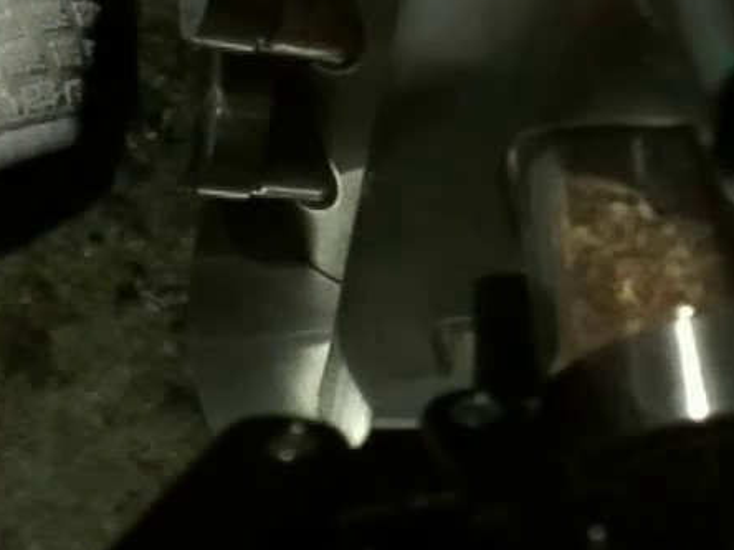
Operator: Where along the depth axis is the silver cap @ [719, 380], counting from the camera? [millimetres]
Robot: It's roughly 129 mm from the lens.
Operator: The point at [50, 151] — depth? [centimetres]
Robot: Maybe 34.5 cm.
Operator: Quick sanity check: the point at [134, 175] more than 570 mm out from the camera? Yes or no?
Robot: No.
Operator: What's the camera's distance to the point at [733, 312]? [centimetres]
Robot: Estimated at 13.3 cm.
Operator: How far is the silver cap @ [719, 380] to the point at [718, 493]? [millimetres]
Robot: Approximately 15 mm.
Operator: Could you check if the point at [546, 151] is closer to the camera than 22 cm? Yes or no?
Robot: Yes.
